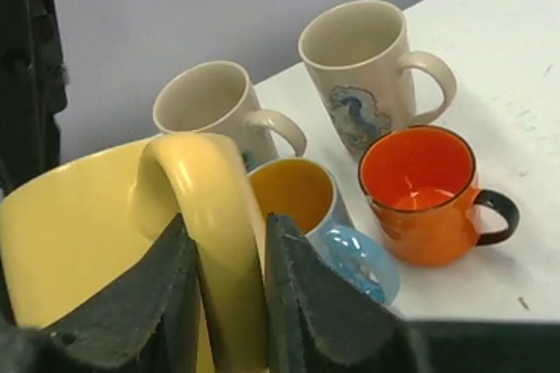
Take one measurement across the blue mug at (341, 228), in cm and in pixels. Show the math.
Physical size: about 13.3 cm
Edge pixels: (261, 165), (398, 274)
Apparent size = sqrt((398 - 261)^2 + (274 - 165)^2) = 175 px
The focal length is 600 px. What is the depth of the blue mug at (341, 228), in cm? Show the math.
Depth = focal length * physical size / apparent size = 600 * 13.3 / 175 = 45.6 cm
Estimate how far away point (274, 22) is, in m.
0.75
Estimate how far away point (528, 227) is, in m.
0.49
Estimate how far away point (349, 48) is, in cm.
55.9
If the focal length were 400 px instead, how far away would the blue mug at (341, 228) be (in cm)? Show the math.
Depth = focal length * physical size / apparent size = 400 * 13.3 / 175 = 30.4 cm
